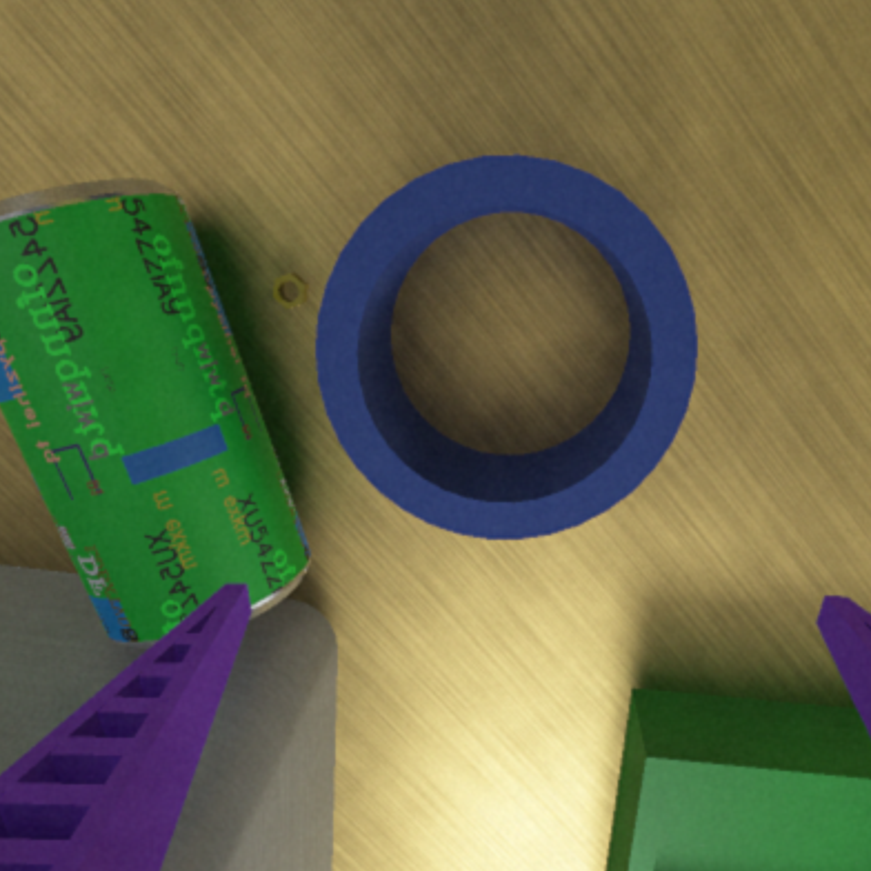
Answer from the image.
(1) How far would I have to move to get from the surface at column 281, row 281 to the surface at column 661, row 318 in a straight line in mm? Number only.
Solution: 119
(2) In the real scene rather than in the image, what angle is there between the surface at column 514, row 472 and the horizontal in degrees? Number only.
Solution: 90
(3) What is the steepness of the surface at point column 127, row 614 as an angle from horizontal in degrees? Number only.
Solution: 15
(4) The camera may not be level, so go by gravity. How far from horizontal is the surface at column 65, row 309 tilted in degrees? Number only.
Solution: 20
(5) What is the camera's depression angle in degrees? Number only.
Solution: 74
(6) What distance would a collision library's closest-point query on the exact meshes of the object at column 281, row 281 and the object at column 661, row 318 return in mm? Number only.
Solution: 17
